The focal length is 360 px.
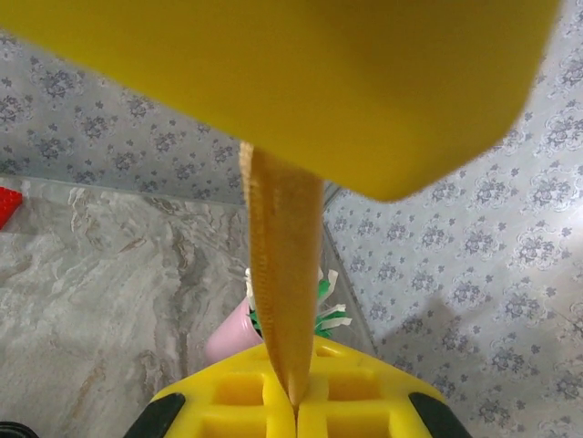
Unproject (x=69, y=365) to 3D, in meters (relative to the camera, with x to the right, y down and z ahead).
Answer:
(-0.285, 0.186, 0.449)

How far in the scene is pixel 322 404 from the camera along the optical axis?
6.1 centimetres

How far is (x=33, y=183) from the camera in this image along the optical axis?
1.889 feet

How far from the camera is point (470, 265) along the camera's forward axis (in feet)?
1.972

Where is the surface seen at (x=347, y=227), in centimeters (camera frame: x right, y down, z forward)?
(13.2, 2.0, 85.9)

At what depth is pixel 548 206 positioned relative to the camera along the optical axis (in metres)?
0.513

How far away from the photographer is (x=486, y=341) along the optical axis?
56.7 centimetres

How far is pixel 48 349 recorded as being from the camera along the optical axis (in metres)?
0.448

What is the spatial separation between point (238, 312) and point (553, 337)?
17.37 inches

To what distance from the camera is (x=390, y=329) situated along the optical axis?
28.53 inches

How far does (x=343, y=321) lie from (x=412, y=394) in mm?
393

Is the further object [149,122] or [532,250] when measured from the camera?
[149,122]

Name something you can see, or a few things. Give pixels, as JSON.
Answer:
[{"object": "brown strip", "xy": [282, 274]}]

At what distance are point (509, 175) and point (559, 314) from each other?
0.216m

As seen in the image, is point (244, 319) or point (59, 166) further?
point (59, 166)

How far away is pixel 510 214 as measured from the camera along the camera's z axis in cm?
55.6

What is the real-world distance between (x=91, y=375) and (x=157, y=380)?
83 millimetres
